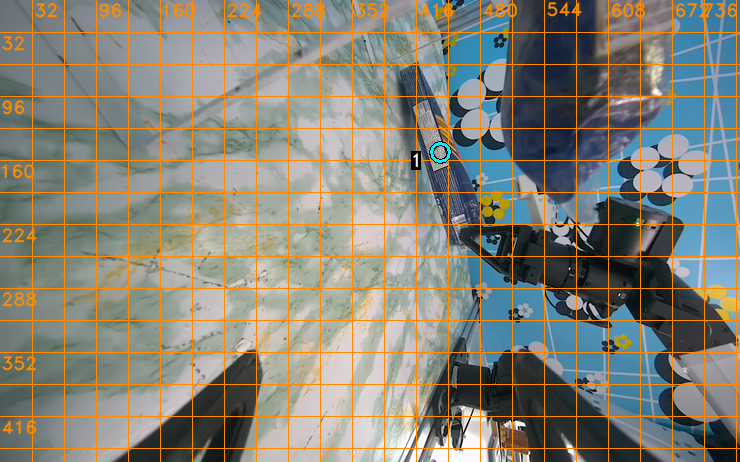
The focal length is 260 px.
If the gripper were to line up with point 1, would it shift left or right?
right

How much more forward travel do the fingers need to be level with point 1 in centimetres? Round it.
31 cm

